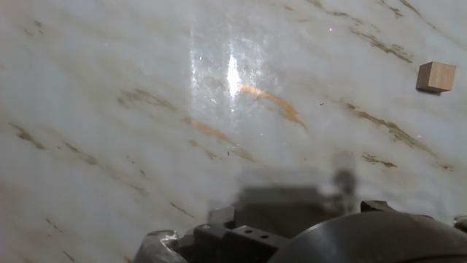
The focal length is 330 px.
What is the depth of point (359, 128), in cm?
42.7
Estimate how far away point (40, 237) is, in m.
0.433
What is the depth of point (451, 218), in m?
0.430
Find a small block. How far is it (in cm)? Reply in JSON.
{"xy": [435, 80], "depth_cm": 39.6}
